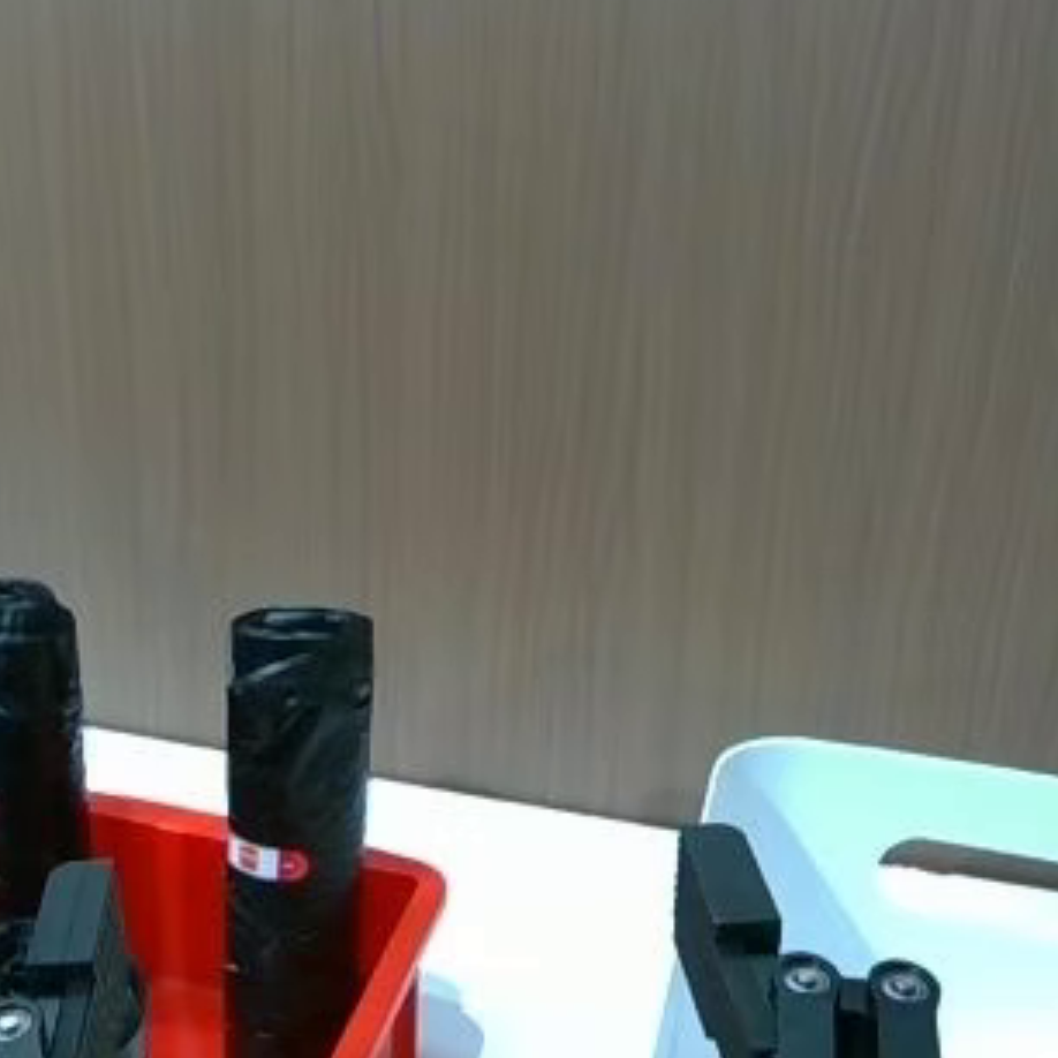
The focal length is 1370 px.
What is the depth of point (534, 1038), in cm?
48.8
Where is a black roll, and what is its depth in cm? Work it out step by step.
Location: (299, 696)
Edges: (231, 856), (359, 858)
Size in the image = sqrt((359 - 231)^2 + (858 - 856)^2) = 128 px
Physical size: about 4.1 cm
Distance = focal length * physical size / size in the image = 1370 * 4.1 / 128 = 43.9 cm
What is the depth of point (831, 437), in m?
0.543
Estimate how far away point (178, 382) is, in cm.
62.1
